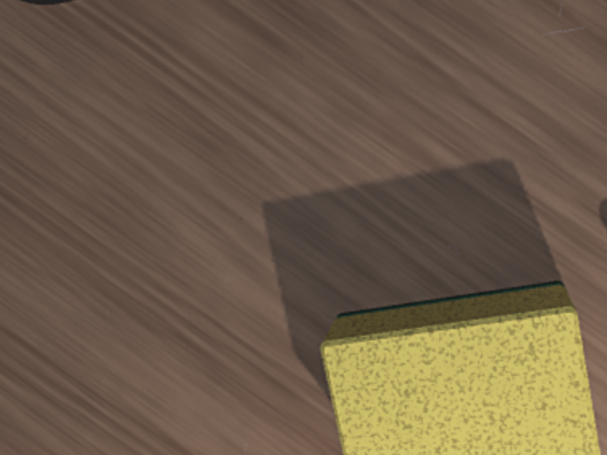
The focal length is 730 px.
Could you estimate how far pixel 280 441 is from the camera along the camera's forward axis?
37.4cm

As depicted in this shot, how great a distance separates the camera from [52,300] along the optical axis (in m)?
0.386

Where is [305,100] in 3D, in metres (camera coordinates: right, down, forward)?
(0.001, -0.058, 0.336)

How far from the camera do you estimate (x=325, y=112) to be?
33.5 cm

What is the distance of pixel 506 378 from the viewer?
11.77 inches

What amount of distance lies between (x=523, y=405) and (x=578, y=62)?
0.148 meters

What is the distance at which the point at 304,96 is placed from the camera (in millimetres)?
335

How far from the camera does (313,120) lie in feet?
1.104

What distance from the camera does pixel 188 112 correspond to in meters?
0.349

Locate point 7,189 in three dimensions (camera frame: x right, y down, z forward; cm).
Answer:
(-14.9, -1.9, 37.8)

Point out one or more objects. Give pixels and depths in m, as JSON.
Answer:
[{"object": "sponge", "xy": [460, 388], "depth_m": 0.304}]

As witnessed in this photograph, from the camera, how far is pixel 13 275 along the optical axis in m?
0.388
